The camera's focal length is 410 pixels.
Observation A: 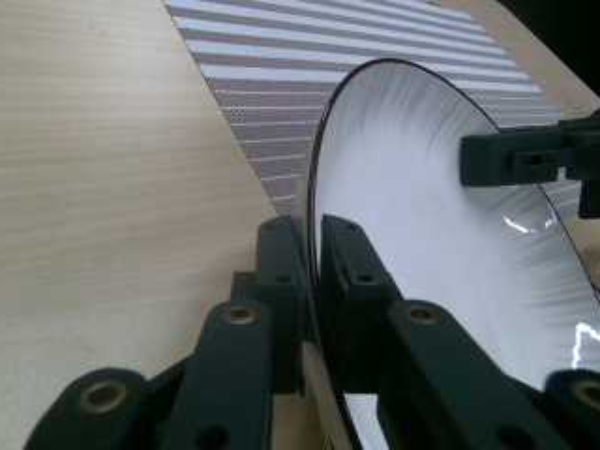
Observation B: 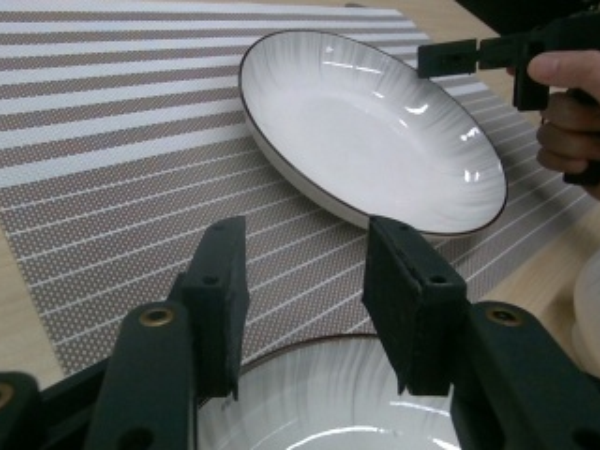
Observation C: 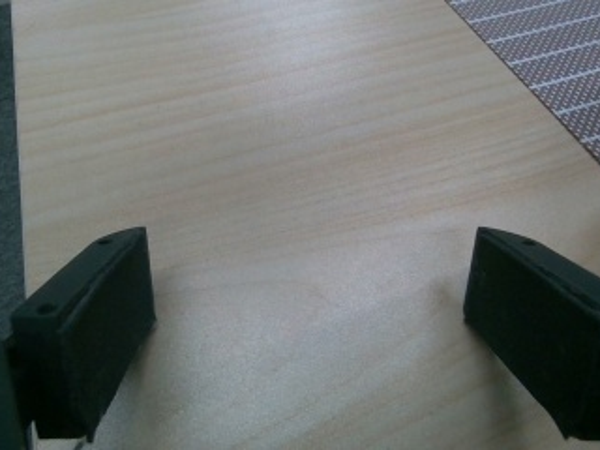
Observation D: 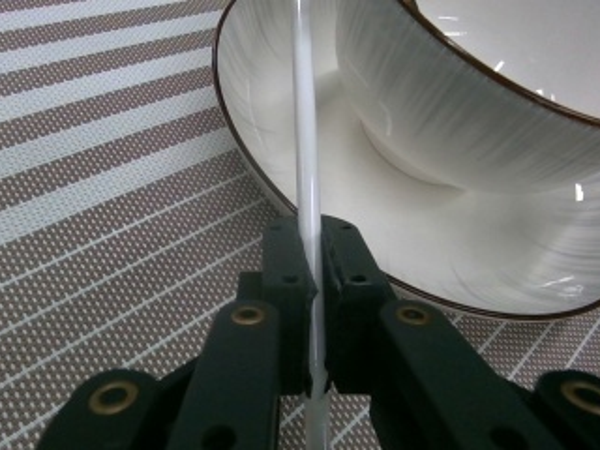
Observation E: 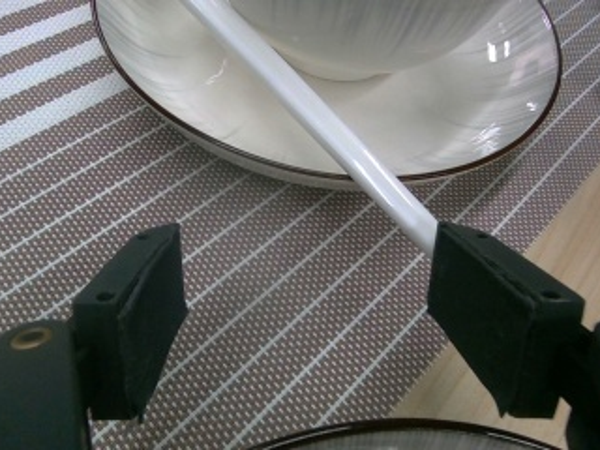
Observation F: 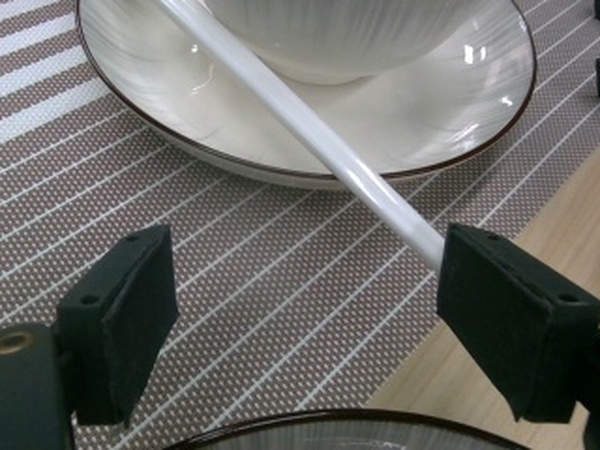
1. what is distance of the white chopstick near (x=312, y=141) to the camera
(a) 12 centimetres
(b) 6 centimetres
a
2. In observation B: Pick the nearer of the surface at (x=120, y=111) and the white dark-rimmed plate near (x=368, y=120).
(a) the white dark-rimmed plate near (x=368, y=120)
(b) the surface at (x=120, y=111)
b
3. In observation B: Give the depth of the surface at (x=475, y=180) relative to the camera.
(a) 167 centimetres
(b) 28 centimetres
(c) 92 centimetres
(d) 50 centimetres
b
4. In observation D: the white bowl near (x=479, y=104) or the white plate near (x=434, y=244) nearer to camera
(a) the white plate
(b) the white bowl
b
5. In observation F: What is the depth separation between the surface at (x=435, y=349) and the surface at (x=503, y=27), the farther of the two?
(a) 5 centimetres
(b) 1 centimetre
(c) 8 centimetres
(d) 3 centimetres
a
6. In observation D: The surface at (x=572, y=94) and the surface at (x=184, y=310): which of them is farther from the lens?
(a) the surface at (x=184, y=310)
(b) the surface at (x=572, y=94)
b
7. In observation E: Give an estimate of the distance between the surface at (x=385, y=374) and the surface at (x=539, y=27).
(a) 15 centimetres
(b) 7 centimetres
a
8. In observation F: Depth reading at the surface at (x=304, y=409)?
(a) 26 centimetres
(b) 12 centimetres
b
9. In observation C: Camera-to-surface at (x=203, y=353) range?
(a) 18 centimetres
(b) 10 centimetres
b
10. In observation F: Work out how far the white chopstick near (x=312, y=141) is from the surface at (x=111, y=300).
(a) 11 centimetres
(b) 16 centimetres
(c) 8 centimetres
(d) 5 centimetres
c
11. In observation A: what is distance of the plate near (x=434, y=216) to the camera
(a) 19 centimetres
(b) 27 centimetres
a
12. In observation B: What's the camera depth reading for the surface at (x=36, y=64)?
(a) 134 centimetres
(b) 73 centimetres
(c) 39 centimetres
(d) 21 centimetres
d
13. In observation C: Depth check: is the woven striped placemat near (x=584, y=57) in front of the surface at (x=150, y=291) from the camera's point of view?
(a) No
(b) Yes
a
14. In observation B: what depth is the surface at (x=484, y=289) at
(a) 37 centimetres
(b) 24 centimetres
b
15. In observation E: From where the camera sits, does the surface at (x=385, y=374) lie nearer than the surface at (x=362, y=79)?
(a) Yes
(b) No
a
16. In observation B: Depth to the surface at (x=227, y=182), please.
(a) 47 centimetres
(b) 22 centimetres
b
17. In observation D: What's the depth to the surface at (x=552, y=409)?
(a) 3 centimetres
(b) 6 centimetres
b
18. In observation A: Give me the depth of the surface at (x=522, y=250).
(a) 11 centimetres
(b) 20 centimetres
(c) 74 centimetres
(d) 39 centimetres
b
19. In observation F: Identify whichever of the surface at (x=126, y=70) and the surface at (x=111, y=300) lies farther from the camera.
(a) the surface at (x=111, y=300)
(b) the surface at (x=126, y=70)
b
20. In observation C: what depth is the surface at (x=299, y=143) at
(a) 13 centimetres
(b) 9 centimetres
a
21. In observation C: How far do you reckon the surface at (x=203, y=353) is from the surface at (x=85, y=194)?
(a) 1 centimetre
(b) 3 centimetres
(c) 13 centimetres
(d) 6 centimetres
d
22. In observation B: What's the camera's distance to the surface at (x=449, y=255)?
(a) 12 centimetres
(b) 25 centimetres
b
